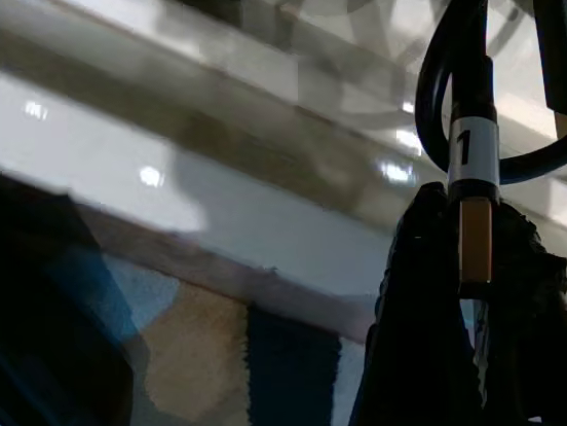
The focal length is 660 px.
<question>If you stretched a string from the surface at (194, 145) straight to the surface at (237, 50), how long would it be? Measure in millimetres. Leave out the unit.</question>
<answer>61</answer>
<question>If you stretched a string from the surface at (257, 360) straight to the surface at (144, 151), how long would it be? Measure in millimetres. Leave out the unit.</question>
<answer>528</answer>
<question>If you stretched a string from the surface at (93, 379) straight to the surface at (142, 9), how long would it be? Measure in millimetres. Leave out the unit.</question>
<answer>388</answer>
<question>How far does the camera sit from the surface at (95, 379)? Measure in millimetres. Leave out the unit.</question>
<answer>527</answer>
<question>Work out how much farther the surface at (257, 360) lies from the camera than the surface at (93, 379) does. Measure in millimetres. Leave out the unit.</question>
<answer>124</answer>
